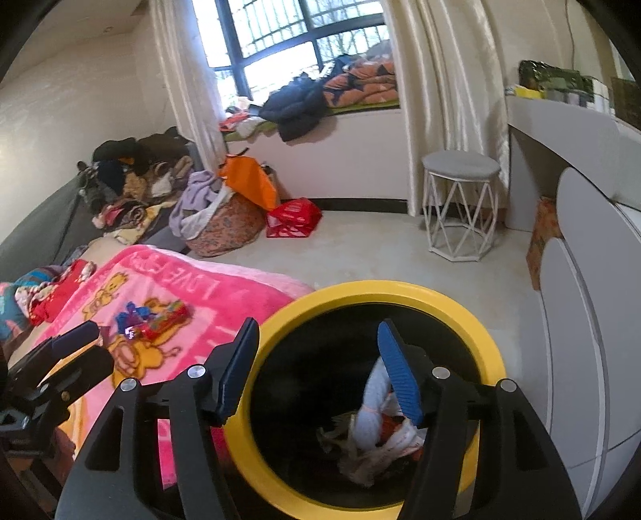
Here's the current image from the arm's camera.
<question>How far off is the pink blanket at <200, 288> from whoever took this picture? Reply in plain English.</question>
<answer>From the viewpoint of this photo, the pink blanket at <200, 288> is 1.3 feet away.</answer>
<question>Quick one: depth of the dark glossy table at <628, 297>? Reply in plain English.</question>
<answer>This photo doesn't show any dark glossy table.</answer>
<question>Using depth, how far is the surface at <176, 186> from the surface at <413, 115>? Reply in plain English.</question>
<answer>The Euclidean distance from the surface at <176, 186> to the surface at <413, 115> measures 5.3 feet.</answer>
